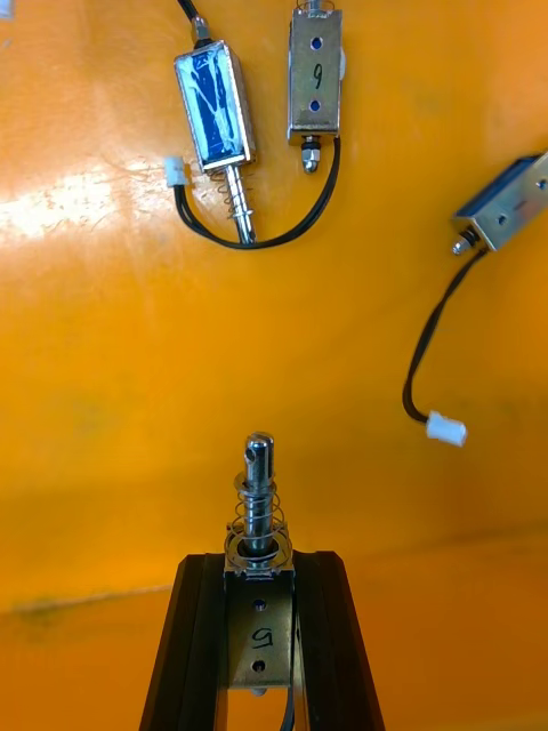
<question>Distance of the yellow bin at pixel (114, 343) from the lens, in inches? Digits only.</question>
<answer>6.1</answer>
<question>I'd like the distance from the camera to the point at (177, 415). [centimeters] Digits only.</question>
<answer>16.5</answer>
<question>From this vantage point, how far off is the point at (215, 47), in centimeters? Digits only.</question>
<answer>11.7</answer>
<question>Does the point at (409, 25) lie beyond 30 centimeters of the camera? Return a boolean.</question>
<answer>False</answer>
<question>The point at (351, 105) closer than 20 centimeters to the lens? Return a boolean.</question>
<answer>True</answer>
